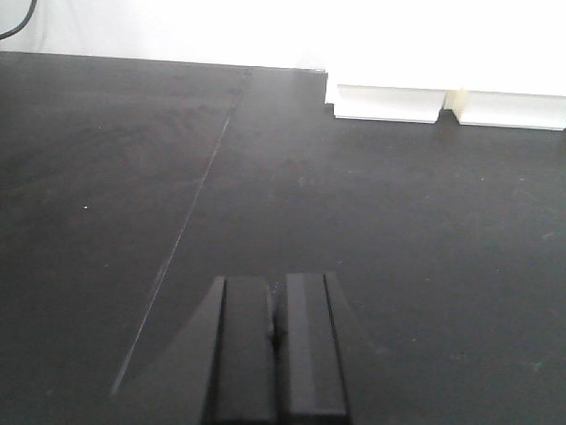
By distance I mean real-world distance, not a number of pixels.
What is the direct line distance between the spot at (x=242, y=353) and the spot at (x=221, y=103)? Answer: 56.0 centimetres.
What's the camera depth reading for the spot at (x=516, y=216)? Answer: 42.2 centimetres.
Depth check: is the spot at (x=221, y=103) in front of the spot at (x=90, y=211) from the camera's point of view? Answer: No.
